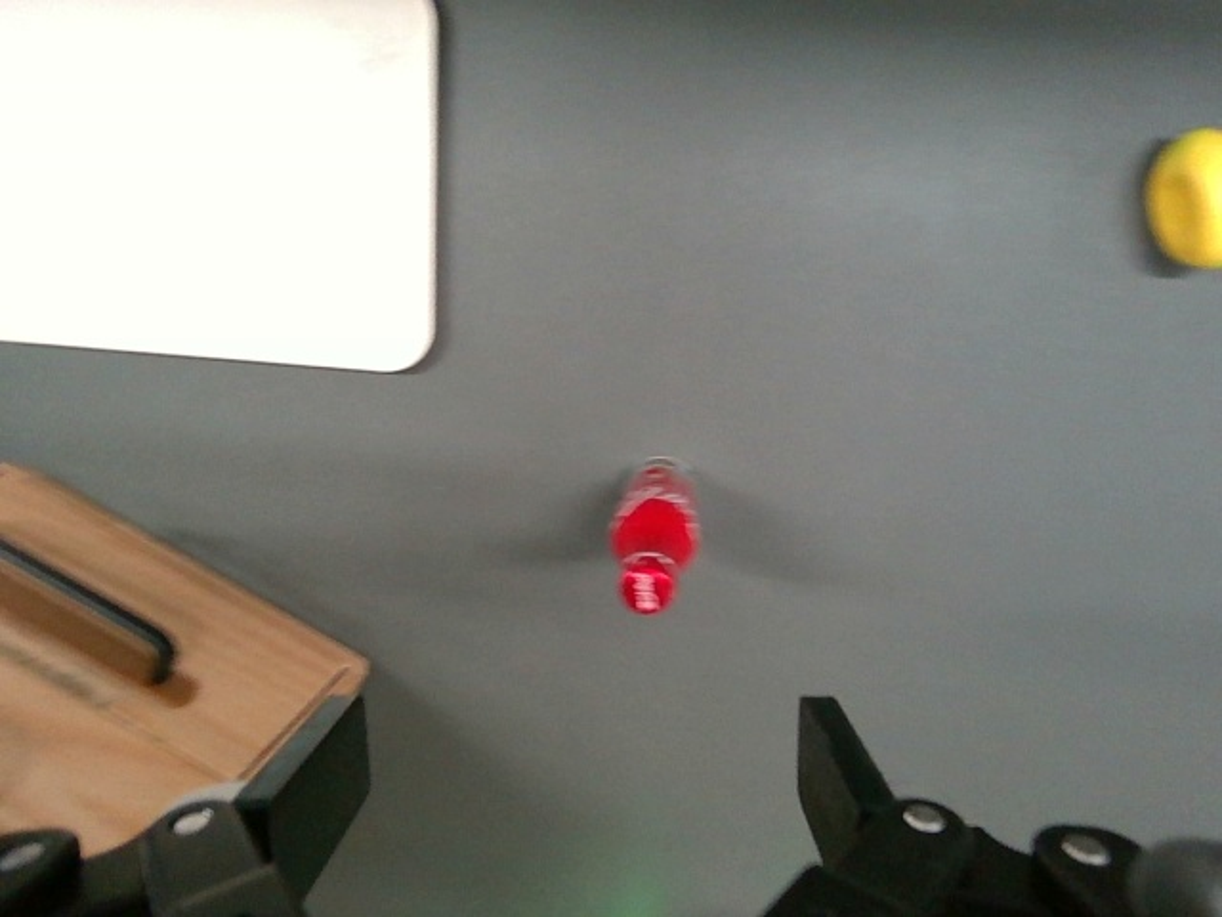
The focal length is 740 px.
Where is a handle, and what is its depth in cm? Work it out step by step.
Pixel: (111, 631)
Endpoints: (66, 641), (94, 591)
Apparent size = sqrt((94 - 66)^2 + (641 - 591)^2) = 57 px
Actual size ≈ 3.9 cm
Distance from the camera = focal length * actual size / apparent size = 740 * 3.9 / 57 = 50.6 cm
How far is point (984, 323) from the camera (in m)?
0.516
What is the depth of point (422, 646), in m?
0.614
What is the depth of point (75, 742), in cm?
42.2
